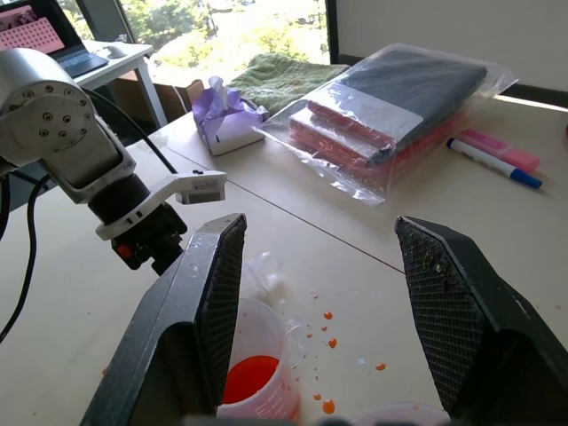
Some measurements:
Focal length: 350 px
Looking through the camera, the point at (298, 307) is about 13 inches away.
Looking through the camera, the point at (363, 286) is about 13 inches away.
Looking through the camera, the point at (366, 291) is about 13 inches away.
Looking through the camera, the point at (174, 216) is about 11 inches away.
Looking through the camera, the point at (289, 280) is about 14 inches away.
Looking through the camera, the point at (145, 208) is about 11 inches away.
